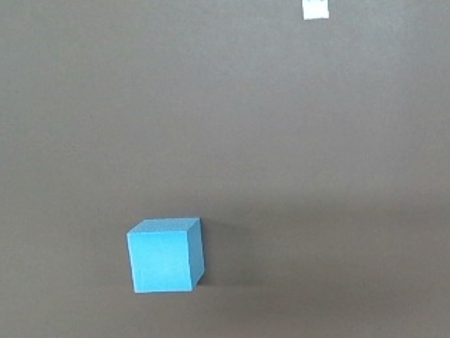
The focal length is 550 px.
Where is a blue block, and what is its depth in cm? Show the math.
Position in the image: (168, 258)
Edges: (130, 257), (203, 254)
Size in pixels = √((203 − 130)² + (257 − 254)²) = 73 px
Actual size ≈ 7.4 cm
Distance from the camera = focal length × actual size ÷ size in pixels = 550 × 7.4 ÷ 73 = 55.8 cm
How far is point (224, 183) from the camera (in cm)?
57.3
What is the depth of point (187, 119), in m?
0.56
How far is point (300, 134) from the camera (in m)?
0.56
